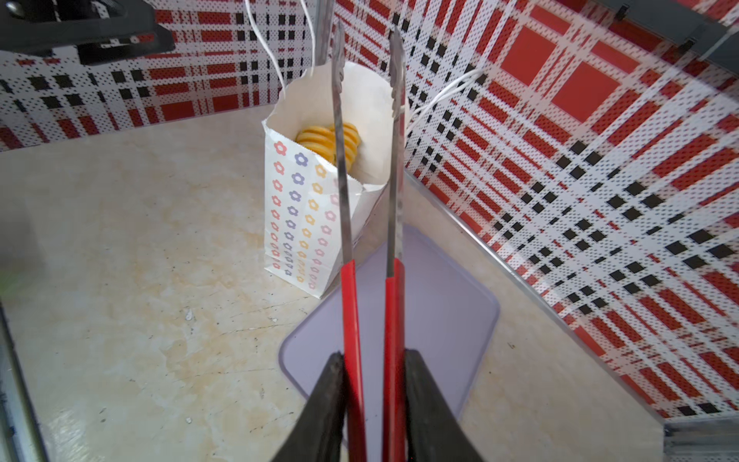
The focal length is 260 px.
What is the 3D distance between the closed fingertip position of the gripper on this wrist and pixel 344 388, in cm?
1.9

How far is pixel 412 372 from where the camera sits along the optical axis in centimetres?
7.2

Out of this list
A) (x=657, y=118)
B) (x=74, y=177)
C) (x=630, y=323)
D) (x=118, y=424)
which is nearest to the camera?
(x=118, y=424)

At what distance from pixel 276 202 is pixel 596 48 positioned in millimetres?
530

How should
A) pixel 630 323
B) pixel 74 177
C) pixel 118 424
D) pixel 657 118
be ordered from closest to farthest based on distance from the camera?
pixel 118 424 < pixel 657 118 < pixel 74 177 < pixel 630 323

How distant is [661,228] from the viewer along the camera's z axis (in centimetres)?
44.3

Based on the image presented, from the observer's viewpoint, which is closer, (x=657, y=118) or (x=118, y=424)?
(x=118, y=424)

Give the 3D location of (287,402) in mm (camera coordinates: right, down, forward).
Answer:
(-119, 226, 353)

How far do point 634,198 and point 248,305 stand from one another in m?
0.675

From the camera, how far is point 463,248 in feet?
2.040

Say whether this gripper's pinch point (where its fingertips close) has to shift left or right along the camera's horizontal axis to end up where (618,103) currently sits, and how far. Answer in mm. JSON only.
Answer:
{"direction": "right", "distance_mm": 394}

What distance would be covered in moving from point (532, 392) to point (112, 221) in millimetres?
768

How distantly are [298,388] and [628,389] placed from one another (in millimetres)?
681

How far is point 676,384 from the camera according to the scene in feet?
1.656

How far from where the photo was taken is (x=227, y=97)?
0.706m

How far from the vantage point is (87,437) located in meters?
0.285

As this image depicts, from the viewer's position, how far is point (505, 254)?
2.201 ft

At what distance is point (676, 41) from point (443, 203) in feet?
1.559

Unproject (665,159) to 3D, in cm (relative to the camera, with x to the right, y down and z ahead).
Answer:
(45.8, -9.7, 40.6)

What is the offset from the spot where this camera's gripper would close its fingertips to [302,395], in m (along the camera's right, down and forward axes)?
(-0.098, 0.171, 0.264)

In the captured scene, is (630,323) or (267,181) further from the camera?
(630,323)

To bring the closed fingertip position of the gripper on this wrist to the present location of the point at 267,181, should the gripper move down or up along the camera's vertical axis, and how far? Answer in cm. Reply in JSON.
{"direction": "up", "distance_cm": 9.8}

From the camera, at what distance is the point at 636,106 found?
403mm

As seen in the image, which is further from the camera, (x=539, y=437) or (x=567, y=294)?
(x=567, y=294)

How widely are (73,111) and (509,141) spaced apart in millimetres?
888

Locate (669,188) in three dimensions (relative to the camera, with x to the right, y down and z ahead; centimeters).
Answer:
(47.6, -5.5, 41.6)

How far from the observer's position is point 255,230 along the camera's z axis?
0.490 meters
